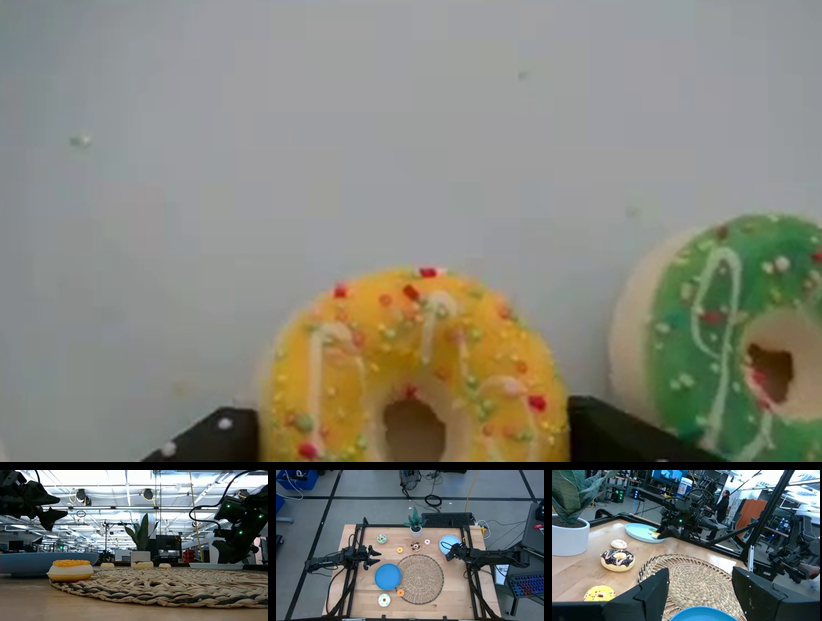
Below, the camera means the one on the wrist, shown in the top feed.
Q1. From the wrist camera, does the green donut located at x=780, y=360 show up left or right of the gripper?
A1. Aligning the TCP with the green donut located at x=780, y=360 requires a shift to the right.

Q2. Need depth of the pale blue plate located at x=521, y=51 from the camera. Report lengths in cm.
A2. Seen from the camera, the pale blue plate located at x=521, y=51 lies at a depth of 13 cm.

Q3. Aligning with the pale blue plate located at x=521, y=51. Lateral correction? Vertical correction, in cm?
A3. Relative to where the gripper currently aims, the pale blue plate located at x=521, y=51 lies 2 cm to the right and 5 cm up.

